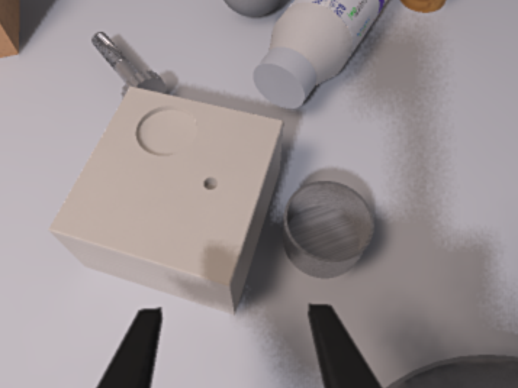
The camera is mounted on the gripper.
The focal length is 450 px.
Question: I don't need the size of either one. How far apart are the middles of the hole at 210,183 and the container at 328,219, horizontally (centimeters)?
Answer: about 5cm

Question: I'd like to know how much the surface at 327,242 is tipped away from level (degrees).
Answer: about 0 deg

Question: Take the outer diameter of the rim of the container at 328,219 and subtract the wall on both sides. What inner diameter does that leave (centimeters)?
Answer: about 3cm

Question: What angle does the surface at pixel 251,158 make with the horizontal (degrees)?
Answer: about 0 deg

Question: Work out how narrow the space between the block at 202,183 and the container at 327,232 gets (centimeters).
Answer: about 1cm

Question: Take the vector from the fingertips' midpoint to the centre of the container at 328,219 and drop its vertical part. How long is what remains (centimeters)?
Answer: about 6cm

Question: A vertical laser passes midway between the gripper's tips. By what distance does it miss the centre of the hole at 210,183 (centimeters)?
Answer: about 6cm

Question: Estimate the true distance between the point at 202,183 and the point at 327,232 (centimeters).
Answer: about 7cm

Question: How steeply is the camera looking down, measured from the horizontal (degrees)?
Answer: about 62 deg

